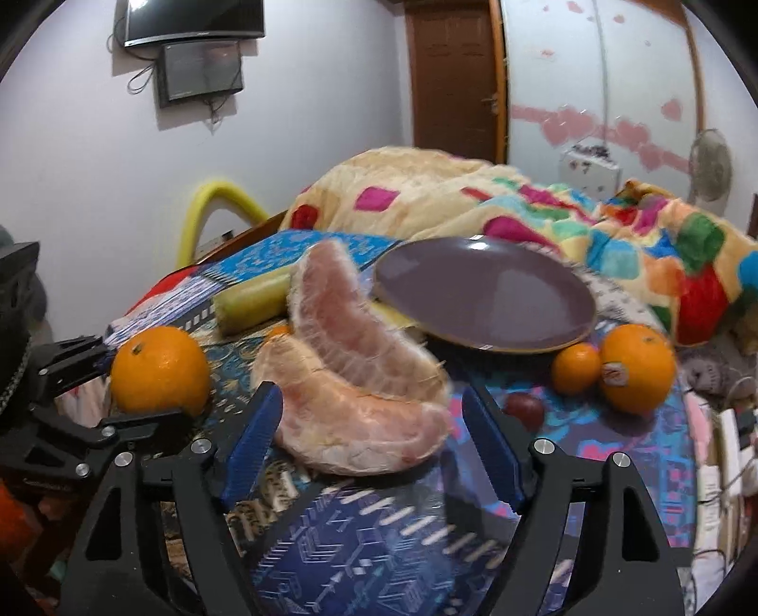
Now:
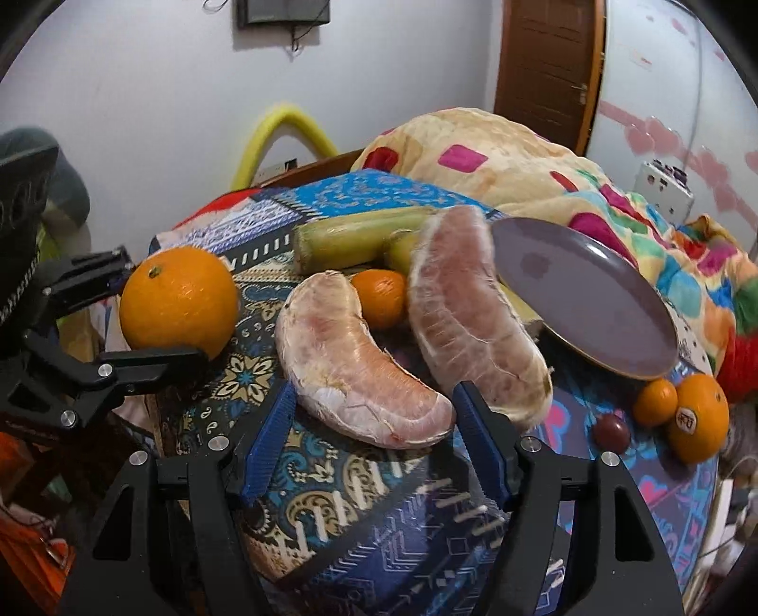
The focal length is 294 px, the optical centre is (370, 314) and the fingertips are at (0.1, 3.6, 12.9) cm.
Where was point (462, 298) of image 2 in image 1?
[341, 327]
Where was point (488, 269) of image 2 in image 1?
[356, 295]
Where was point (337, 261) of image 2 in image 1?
[251, 319]
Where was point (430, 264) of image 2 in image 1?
[306, 304]
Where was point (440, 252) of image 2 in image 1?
[312, 291]
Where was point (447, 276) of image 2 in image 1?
[324, 311]
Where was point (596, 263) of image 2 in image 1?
[484, 258]
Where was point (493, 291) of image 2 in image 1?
[366, 314]
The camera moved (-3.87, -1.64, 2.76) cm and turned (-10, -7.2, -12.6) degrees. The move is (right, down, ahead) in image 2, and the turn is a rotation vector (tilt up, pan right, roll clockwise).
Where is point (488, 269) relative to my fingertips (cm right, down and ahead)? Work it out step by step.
Match in image 1: (356, 295)
Lens distortion: too large to triangulate
Depth by eye: about 11.9 cm
Right of the camera: about 5.1 cm
Down from the camera: about -1.9 cm
Offset = (right, down, depth) - fingertips = (5.1, -1.9, 11.9) - (0.1, 3.6, 12.9) = (5.0, -5.5, -1.0) cm
If I closed now, would that point be between the fingertips? no
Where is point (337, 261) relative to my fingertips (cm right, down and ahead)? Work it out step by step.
Match in image 1: (251, 319)
Lens distortion: too large to triangulate
Depth by eye: about 19.1 cm
Right of the camera = (x - centre x) * depth / focal length = (337 - 370) * 19.1 / 294 = -2.1 cm
Down from the camera = (y - centre y) * depth / focal length = (261 - 314) * 19.1 / 294 = -3.4 cm
Offset = (right, down, depth) - fingertips = (-2.1, -3.4, 19.1) - (0.1, 3.6, 12.9) = (-2.2, -7.0, 6.2) cm
If I closed now, would that point be between the fingertips? no
